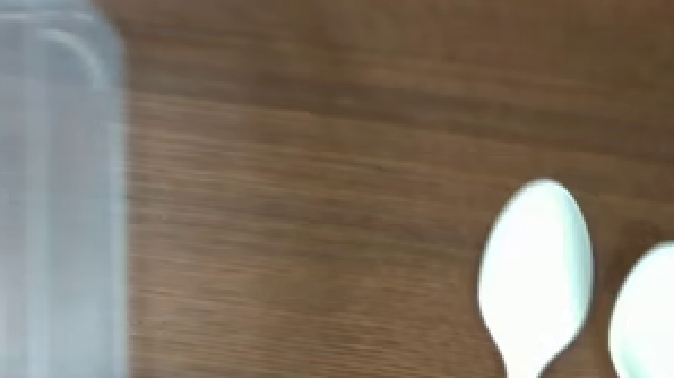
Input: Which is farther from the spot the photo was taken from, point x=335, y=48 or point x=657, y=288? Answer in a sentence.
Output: Of point x=335, y=48 and point x=657, y=288, the more remote from the camera is point x=335, y=48.
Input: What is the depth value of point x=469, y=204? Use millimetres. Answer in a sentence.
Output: Seen from the camera, point x=469, y=204 lies at a depth of 250mm.
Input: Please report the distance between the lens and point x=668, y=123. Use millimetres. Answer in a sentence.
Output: In this image, the depth of point x=668, y=123 is roughly 249mm.
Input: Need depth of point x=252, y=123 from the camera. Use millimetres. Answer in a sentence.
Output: From the viewpoint of this photo, point x=252, y=123 is 267mm away.
